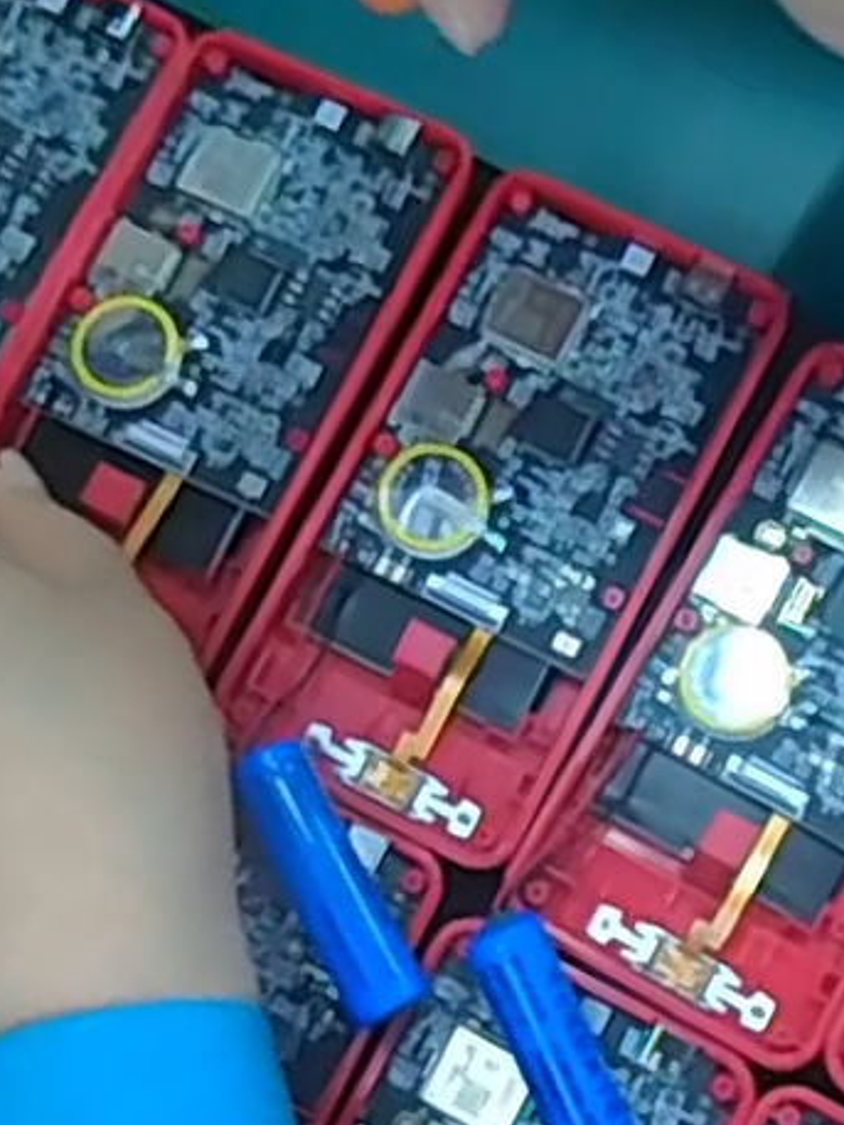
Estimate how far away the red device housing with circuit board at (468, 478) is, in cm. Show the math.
Edges: (665, 231), (353, 811)
True size ≈ 12.3 cm
Size in the image = sqrt((665 - 353)^2 + (811 - 231)^2) = 659 px
Focal length ≈ 1690 px
Distance = focal length * true size / size in the image = 1690 * 12.3 / 659 = 31.5 cm
